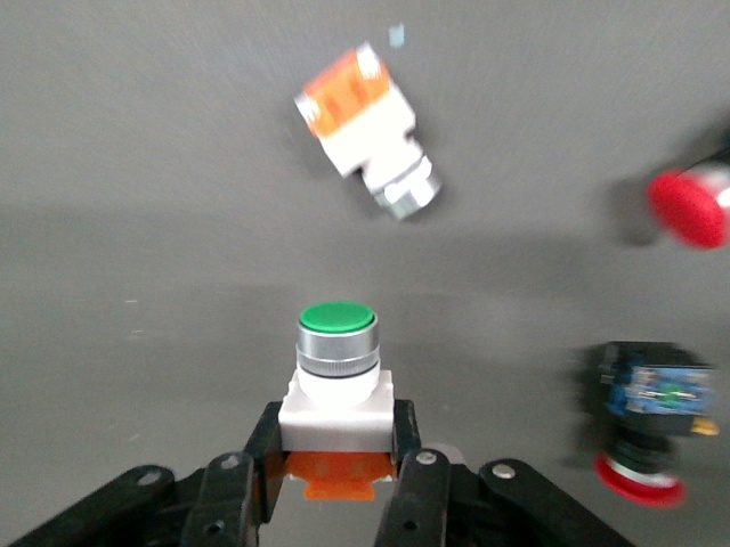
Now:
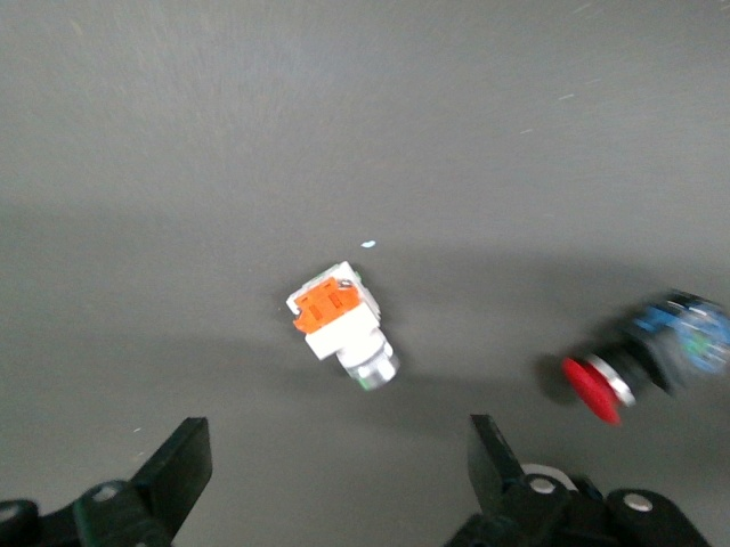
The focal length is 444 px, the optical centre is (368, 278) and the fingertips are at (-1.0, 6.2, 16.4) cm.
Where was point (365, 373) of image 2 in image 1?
[397, 195]
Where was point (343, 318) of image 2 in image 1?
[369, 113]
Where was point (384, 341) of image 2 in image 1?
[422, 154]
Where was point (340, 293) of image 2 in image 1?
[363, 77]
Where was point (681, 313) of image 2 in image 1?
out of view
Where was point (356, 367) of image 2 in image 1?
[385, 186]
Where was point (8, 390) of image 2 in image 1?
out of view
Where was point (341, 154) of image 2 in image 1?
out of view
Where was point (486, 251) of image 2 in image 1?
[543, 41]
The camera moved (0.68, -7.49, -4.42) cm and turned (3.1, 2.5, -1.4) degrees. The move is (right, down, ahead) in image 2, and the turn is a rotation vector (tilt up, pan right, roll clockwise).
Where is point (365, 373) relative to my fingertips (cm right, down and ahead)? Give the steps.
Match in image 1: (397, 195)
Lens distortion: small
Without the rotation = (397, 195) rotated by (-3.1, -2.5, 1.4) degrees = (379, 220)
Disparity in y = 220 - 373 = -153 px
Pixels from centre = 220 - 278 = -58 px
Depth = (focal length · move down - pixels from centre · move ahead) / disparity = (444 · (-7.49) - (-58) · (-4.42)) / (-153) = (-3325.56 - 256.36) / (-153) = -3581.92 / (-153) = 23.4 cm
Right of the camera = (x - centre x) · depth / focal length = (365 - 368) · 23.4 / 444 = -0.2 cm
Down from the camera = (y - centre y) · depth / focal length = (373 - 278) · 23.4 / 444 = 5.0 cm
Offset = (right, down, depth) - fingertips = (-0.2, 5.0, 23.4) - (-1.0, 6.2, 16.4) = (0.8, -1.2, 7.0) cm
Would closing now pinch that exact spot? no
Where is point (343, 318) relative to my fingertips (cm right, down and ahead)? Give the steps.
Match in image 1: (369, 113)
Lens distortion: small
Without the rotation = (369, 113) rotated by (-3.1, -2.5, 1.4) degrees = (353, 140)
Disparity in y = 140 - 318 = -178 px
Pixels from centre = 140 - 278 = -138 px
Depth = (focal length · move down - pixels from centre · move ahead) / disparity = (444 · (-7.49) - (-138) · (-4.42)) / (-178) = (-3325.56 - 609.96) / (-178) = -3935.52 / (-178) = 22.1 cm
Right of the camera = (x - centre x) · depth / focal length = (343 - 368) · 22.1 / 444 = -1.2 cm
Down from the camera = (y - centre y) · depth / focal length = (318 - 278) · 22.1 / 444 = 2.0 cm
Offset = (right, down, depth) - fingertips = (-1.2, 2.0, 22.1) - (-1.0, 6.2, 16.4) = (-0.2, -4.2, 5.7) cm
Would closing now pinch that exact spot? no
